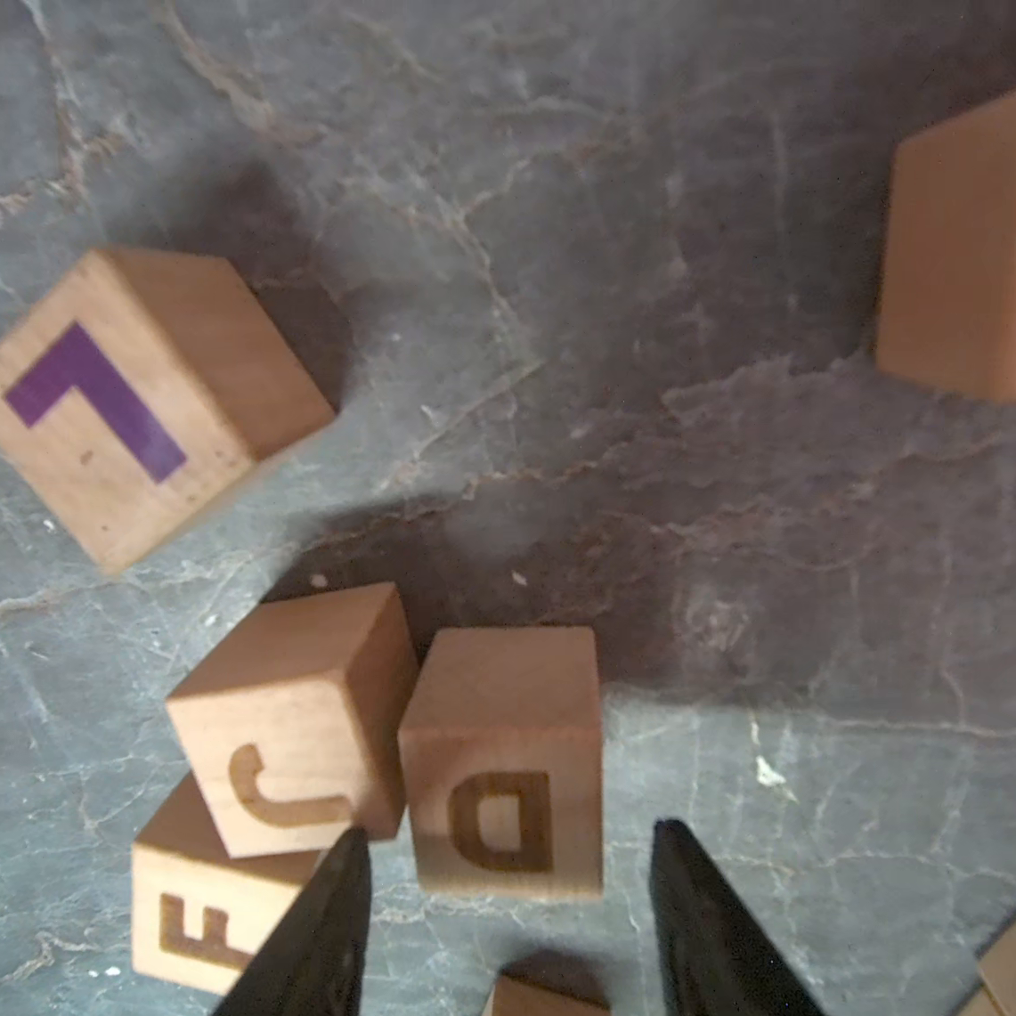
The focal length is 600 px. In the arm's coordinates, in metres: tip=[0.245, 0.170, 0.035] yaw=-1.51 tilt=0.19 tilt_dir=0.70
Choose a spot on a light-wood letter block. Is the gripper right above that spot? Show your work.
Light-wood letter block: pixel (146, 387)
Spot straight below the gripper: (510, 864)
Error right in the image ~ -0.046 m
Error up in the image ~ 0.069 m
Image right, in the arm's axes = (cos(yaw), sin(yaw)) = (cos(-1.51), sin(-1.51)) = (0.061, -0.998)
Image up, in the arm's axes = (-sin(yaw), cos(yaw)) = (0.998, 0.061)
Move = error right * image right + error up * image up = -0.046 * (0.061, -0.998) + 0.069 * (0.998, 0.061) = (0.066, 0.050) m
Goal = tip + move = (0.245, 0.170) + (0.066, 0.050) = (0.311, 0.220) m
Length of the move = sqrt(0.066**2 + 0.050**2) = 0.083 m
Lined up (within 0.02 m)? 0.083 >= 0.02, so no
